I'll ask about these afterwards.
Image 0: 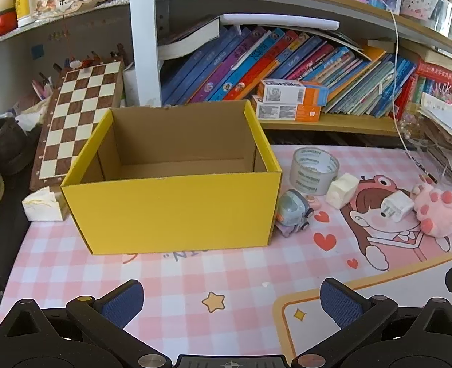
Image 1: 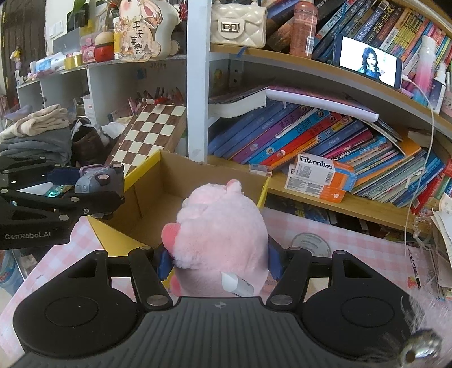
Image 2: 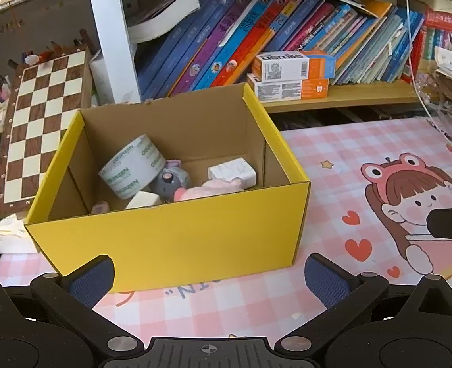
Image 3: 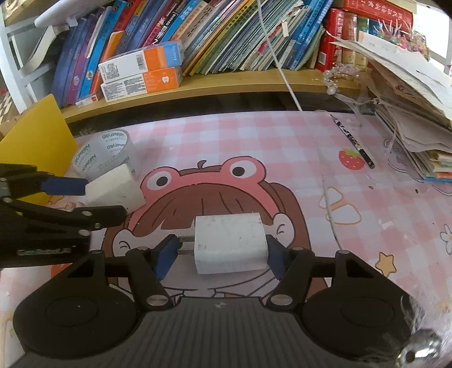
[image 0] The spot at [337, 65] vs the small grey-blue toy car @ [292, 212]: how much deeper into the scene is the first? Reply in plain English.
Something like 22.7cm.
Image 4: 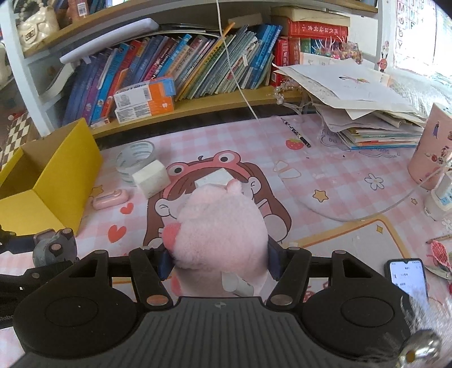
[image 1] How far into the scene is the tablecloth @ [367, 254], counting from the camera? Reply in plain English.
Depth: 37.6cm.
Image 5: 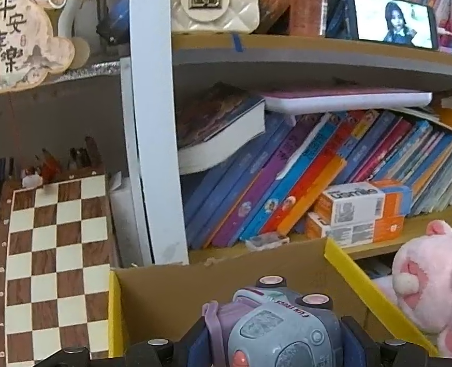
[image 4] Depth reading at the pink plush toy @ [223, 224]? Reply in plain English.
Estimated at 11.0cm.
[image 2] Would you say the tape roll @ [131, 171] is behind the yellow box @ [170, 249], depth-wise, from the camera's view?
Yes.
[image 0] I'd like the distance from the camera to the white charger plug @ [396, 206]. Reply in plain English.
Roughly 38.6cm from the viewpoint.
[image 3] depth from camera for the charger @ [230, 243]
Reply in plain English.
Roughly 13.1cm from the viewpoint.
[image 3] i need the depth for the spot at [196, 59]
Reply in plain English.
That's 32.9cm.
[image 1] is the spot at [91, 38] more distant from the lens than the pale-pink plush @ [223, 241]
Yes.
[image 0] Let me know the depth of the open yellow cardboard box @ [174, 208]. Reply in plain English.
Depth: 29.3cm.
